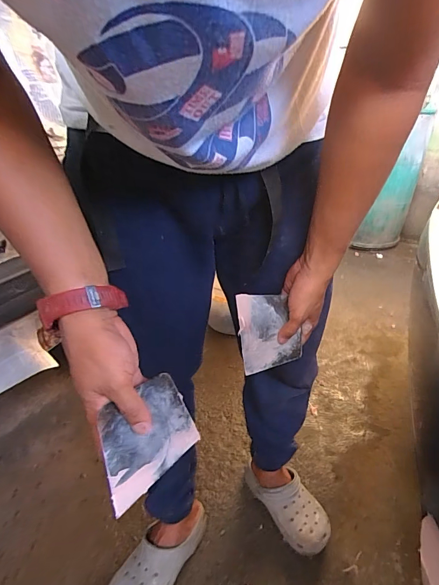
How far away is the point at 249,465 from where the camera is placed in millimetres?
939

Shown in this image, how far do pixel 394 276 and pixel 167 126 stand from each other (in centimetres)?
216.4

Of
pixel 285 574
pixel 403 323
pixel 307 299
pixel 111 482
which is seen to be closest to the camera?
pixel 111 482

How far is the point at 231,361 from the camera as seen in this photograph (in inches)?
53.71

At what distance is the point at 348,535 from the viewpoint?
2.466 feet

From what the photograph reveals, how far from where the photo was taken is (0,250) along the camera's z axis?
2.716 feet

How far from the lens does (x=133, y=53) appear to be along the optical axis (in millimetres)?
246

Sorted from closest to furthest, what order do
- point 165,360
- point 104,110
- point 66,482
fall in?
point 104,110 < point 165,360 < point 66,482

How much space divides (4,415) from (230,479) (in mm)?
748

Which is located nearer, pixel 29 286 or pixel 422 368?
pixel 422 368

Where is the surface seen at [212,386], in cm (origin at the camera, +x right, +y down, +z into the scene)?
(-1.7, 34.5, 123.0)

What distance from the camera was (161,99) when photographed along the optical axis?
0.282 metres

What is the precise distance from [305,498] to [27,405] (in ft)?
3.053

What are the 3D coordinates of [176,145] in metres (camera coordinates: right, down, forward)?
(-0.032, -0.122, 0.334)

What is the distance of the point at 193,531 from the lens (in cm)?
75.6

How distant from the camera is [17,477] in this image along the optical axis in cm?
96.5

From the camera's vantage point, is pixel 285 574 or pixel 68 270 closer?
pixel 68 270

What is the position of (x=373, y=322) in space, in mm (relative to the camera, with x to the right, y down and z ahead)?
(763, 157, 1630)

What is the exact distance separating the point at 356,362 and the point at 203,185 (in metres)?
1.132

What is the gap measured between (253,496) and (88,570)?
0.398 meters

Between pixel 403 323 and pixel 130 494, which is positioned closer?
pixel 130 494

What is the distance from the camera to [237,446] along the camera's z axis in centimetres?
100.7

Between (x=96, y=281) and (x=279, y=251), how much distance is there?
27.3cm
